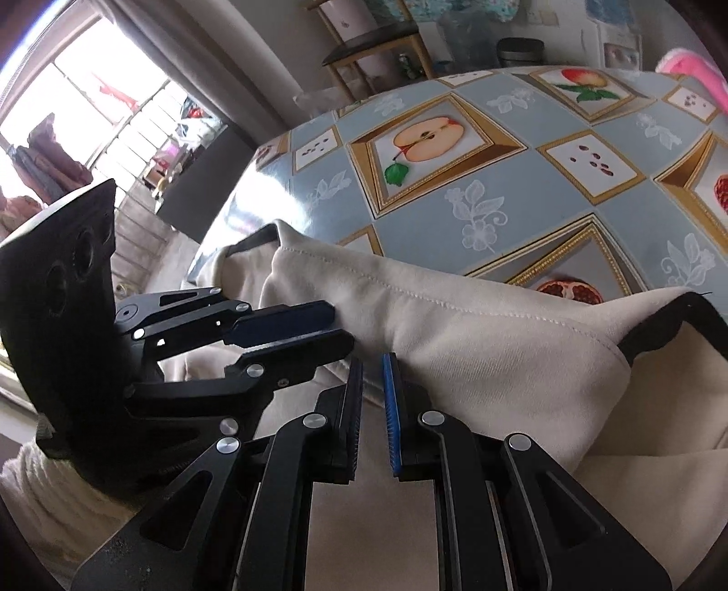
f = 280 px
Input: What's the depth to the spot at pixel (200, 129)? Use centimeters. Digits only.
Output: 96.4
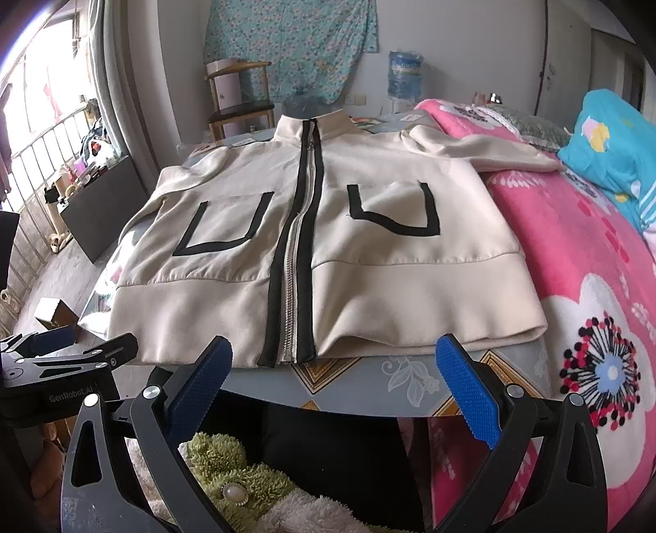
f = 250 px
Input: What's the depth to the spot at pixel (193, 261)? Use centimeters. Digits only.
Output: 23.8
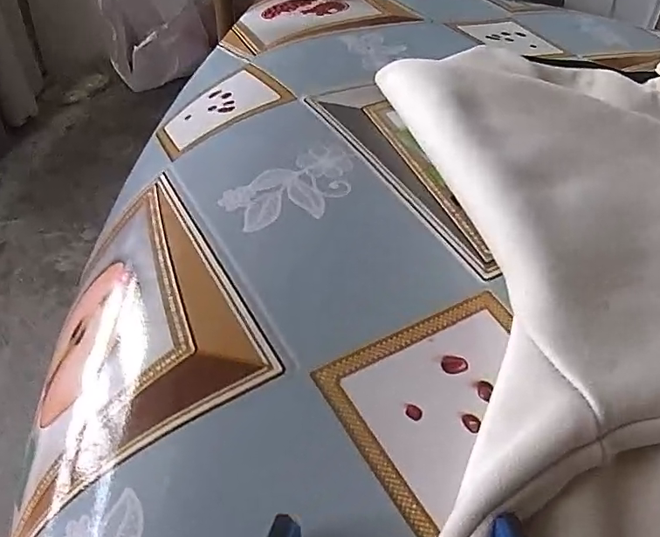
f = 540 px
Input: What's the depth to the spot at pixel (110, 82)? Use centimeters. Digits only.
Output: 128.5
